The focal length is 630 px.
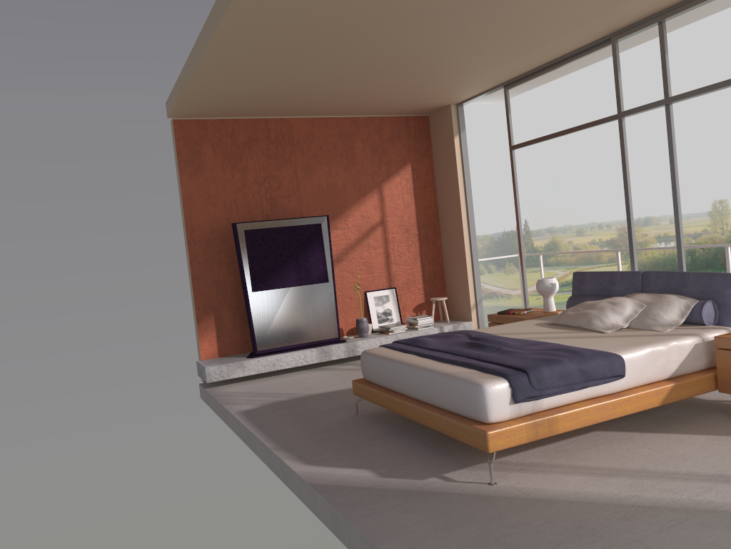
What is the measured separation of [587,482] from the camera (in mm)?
3497

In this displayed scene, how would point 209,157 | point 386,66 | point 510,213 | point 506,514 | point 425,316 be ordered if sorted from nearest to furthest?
point 506,514 → point 386,66 → point 209,157 → point 425,316 → point 510,213

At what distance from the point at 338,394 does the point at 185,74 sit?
3.42 meters

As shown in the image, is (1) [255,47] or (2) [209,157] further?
(2) [209,157]

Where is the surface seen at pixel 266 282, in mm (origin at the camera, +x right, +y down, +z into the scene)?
(-1166, 88, 7468)

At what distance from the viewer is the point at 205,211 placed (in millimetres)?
7612

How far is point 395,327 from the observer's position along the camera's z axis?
8080 millimetres

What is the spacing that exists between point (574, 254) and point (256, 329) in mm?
19233

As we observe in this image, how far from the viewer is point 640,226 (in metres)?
23.5

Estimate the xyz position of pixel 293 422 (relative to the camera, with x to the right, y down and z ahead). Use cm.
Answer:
(-61, 126, 538)

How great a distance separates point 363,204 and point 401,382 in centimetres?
425

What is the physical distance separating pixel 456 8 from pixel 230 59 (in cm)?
199

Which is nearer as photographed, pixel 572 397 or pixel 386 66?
pixel 572 397

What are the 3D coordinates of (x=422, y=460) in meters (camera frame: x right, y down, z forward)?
(0.38, 1.21, 4.14)

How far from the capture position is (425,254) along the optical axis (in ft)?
29.0

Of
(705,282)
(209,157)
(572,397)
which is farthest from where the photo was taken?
(209,157)

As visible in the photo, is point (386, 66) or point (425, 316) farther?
point (425, 316)

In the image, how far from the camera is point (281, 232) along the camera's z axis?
7.59 m

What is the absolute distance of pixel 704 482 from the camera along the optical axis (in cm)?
334

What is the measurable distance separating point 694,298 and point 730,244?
1376mm

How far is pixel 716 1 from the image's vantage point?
5.33 meters

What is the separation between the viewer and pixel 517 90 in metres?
7.95

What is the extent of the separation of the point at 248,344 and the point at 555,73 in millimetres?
4856
